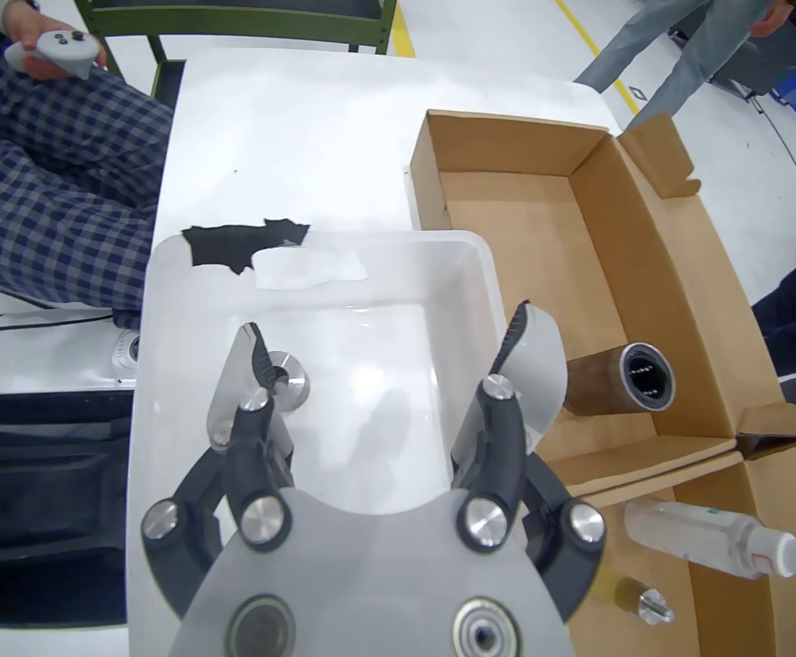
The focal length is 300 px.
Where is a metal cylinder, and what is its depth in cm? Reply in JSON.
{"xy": [620, 370], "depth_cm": 20.7}
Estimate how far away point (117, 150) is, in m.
0.376
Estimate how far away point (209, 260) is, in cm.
17.6
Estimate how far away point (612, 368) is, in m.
0.213
